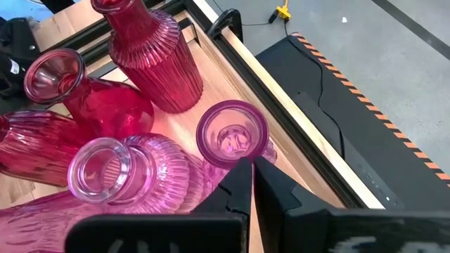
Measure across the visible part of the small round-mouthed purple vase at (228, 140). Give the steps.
True size ≈ 3.7 cm
Edge pixels: (201, 153), (266, 123)
Size in the image = √((266 - 201)² + (153 - 123)²) = 72 px
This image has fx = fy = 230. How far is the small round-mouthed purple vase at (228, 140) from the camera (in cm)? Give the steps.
Distance from the camera = focal length · true size / size in the image = 230 · 3.7 / 72 = 11.8 cm
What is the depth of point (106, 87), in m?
0.189
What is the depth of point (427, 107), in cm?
121.0
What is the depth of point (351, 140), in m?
1.188
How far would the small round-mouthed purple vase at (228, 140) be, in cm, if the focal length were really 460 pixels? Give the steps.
Distance from the camera = focal length · true size / size in the image = 460 · 3.7 / 72 = 23.6 cm
